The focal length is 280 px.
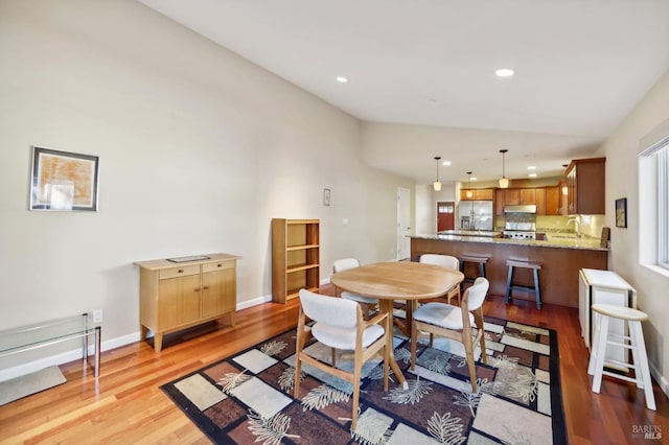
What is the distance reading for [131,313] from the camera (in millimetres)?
2830

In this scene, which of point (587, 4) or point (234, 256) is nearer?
point (587, 4)

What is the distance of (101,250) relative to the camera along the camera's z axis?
2631mm

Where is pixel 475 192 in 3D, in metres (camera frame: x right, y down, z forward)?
(4.28, -0.91, 8.60)

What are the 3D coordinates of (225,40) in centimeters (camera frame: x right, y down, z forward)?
(-130, -217, 337)

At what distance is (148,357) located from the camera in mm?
2547

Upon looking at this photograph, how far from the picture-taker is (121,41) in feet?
8.91

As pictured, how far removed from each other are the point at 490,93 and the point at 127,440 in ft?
13.3

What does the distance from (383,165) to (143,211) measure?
15.5 feet

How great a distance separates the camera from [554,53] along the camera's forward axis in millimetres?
2000

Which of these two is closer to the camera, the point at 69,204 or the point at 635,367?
the point at 635,367

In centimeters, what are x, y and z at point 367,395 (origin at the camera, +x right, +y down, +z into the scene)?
(23, 123, 201)

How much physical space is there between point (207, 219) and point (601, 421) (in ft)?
12.6

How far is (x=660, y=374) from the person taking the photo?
207 cm

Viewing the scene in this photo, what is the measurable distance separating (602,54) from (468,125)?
102 inches

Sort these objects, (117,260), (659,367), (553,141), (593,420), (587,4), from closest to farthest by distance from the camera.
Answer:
(587,4) < (593,420) < (659,367) < (117,260) < (553,141)

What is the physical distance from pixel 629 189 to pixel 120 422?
15.1 feet

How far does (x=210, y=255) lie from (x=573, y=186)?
209 inches

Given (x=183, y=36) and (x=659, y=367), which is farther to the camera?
(x=183, y=36)

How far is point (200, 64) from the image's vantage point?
3.33m

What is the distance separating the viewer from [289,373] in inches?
90.0

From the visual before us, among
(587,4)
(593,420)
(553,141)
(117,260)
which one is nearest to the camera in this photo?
(587,4)

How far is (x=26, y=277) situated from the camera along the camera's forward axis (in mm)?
2248
